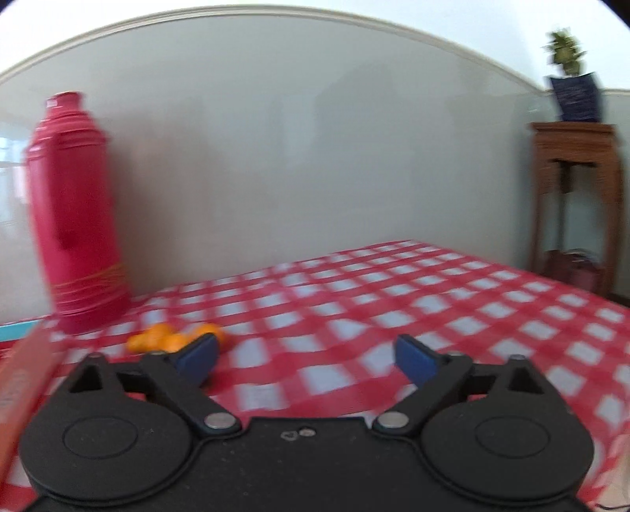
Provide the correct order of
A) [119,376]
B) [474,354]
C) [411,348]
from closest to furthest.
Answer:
1. [119,376]
2. [411,348]
3. [474,354]

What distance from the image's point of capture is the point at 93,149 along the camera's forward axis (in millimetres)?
304

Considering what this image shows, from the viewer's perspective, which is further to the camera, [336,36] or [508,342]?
[336,36]

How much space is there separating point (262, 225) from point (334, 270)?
0.161 meters

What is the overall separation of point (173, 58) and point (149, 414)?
23.03 inches

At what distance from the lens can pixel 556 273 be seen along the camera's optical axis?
2.177ft

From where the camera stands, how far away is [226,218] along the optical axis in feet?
1.669

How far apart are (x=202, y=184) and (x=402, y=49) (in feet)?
1.875

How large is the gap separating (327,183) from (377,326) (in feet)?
1.144

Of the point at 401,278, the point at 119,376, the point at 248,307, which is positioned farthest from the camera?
the point at 401,278

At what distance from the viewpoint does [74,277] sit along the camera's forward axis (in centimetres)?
30.5

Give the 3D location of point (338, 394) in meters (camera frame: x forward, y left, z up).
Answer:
(0.206, -0.022, -0.095)

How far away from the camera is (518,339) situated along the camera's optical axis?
224 millimetres

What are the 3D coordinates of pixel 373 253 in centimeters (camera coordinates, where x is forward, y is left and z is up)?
(55.5, -12.6, 2.8)

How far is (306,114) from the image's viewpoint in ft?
1.679

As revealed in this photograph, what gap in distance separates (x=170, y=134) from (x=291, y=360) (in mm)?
432

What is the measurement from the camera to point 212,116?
455mm

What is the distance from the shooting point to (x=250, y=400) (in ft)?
0.674

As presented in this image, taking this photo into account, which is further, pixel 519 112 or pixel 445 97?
pixel 519 112

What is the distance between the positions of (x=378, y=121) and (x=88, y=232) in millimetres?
582

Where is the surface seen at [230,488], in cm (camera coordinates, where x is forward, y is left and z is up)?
(3.8, 1.3, -3.7)

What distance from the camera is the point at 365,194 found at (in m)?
0.592

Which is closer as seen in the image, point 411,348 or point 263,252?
point 411,348
